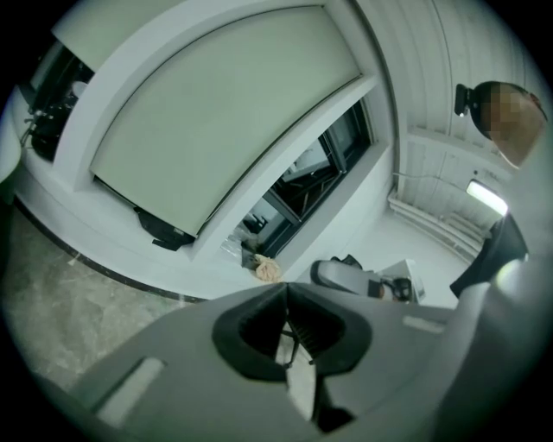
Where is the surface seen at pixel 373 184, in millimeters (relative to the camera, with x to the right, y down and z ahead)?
(1117, -410, 1340)

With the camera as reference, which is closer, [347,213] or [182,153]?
[182,153]

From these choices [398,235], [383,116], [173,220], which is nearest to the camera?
[173,220]

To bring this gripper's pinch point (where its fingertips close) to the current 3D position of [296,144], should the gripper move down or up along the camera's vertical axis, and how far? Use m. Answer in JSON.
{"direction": "up", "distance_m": 0.452}

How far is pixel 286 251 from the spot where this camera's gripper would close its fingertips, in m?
1.232

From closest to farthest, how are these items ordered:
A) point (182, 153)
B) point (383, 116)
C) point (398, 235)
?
point (182, 153), point (383, 116), point (398, 235)

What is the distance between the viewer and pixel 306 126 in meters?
0.649

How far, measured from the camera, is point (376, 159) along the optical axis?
46.49 inches

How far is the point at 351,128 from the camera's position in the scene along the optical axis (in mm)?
1297

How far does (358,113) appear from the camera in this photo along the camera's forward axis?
3.569 ft

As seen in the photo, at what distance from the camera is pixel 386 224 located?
206.8cm

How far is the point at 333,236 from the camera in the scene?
138.1cm

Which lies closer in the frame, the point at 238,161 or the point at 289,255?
the point at 238,161

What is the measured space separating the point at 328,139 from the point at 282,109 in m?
0.574

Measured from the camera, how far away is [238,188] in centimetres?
70.8

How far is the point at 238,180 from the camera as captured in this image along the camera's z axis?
725 mm

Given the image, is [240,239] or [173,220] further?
[240,239]

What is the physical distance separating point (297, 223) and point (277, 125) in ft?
3.061

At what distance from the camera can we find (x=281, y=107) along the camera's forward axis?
621mm

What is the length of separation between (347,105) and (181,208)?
48.27 inches

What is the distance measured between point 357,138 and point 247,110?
153.2 cm

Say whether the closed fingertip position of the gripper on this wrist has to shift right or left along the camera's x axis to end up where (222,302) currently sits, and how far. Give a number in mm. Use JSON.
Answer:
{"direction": "left", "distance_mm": 45}

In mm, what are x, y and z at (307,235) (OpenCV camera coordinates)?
(265, 166, 1263)

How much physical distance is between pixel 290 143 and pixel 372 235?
7.803ft

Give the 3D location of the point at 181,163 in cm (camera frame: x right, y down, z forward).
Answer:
(-48.2, -26.9, 52.0)

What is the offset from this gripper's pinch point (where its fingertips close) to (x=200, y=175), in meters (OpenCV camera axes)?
(-0.421, -0.276, 0.488)

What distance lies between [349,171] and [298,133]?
3.117 ft
